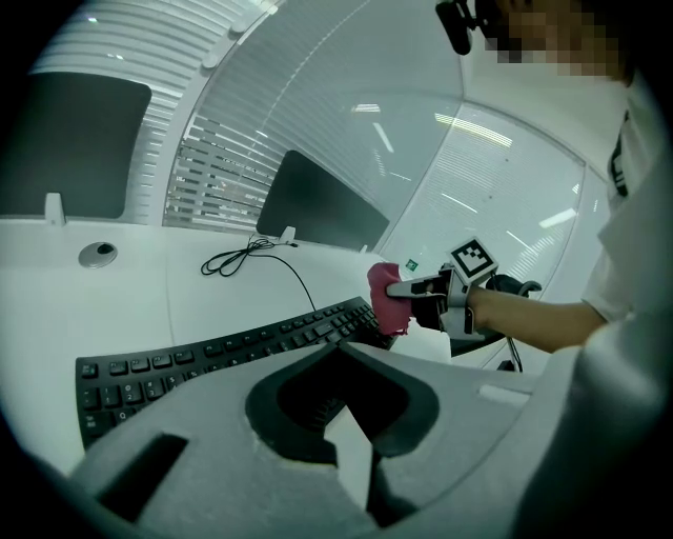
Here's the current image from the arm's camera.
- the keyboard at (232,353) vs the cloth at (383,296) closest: The keyboard.
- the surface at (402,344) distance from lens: 12.2 inches.
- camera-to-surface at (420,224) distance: 41.7 inches.
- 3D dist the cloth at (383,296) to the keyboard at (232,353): 10.2 inches.
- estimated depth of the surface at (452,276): 8.3 inches.
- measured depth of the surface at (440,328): 10.0 inches.
